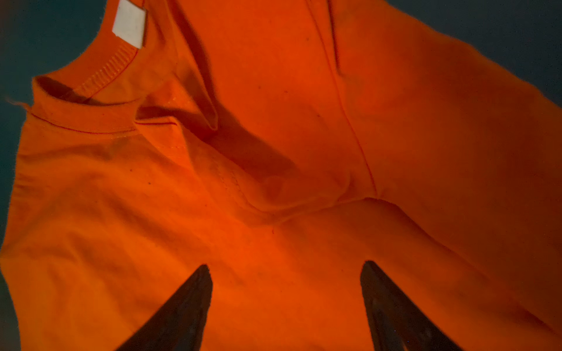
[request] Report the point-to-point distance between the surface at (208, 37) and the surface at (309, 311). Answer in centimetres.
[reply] around 19.6 cm
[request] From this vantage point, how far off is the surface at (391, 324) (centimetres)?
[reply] around 7.1 cm
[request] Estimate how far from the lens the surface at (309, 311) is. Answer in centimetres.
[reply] around 13.8 cm
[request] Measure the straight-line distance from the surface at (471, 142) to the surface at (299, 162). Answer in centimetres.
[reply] around 11.3 cm
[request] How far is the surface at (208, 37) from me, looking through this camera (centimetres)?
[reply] around 14.2 cm
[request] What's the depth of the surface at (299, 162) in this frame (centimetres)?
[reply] around 13.9 cm
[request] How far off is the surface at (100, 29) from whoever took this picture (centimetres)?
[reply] around 15.1 cm
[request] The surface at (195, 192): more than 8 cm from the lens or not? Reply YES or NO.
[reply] YES
